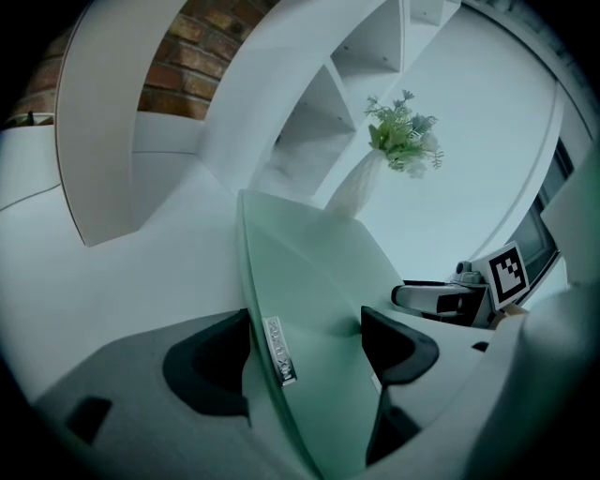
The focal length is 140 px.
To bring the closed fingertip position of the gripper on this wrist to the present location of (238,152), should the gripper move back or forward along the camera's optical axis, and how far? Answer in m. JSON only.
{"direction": "forward", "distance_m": 0.087}

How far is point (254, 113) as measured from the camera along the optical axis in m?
0.16

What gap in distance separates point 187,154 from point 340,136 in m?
0.40

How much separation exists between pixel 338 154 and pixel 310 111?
179 millimetres

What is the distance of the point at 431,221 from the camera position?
0.51 m

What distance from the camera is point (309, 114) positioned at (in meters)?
0.36

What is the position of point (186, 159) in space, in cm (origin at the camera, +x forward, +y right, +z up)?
(22.5, -24.6, 16.9)

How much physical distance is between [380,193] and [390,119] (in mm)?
450

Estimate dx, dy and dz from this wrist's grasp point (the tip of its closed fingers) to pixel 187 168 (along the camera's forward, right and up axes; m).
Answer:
(0.102, -0.229, 0.192)

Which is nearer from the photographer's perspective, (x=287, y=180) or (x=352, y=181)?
(x=352, y=181)

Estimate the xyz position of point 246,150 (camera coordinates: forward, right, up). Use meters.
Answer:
(0.189, -0.087, 0.138)

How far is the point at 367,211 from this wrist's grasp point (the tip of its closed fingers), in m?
0.63

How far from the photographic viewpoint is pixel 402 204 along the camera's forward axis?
1.819ft

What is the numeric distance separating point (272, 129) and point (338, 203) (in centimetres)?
15.4

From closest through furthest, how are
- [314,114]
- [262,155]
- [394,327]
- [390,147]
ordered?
[394,327] < [262,155] < [390,147] < [314,114]

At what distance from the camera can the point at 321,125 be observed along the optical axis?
1.172ft

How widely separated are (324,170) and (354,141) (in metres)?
0.12

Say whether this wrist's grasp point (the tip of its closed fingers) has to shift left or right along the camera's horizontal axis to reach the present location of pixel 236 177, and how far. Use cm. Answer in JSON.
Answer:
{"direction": "left", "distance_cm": 11.8}

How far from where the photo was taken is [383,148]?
22.2 centimetres

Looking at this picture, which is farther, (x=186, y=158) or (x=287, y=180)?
(x=287, y=180)

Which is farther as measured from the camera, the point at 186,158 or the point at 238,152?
the point at 186,158

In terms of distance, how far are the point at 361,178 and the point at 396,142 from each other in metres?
0.09

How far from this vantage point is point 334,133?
0.35 m

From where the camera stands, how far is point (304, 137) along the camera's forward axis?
393 millimetres

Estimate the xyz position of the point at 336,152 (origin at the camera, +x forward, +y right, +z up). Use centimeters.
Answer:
(36.6, 9.5, 25.3)

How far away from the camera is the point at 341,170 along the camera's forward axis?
1.225 feet

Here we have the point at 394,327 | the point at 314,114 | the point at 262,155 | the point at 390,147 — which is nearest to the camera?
the point at 394,327
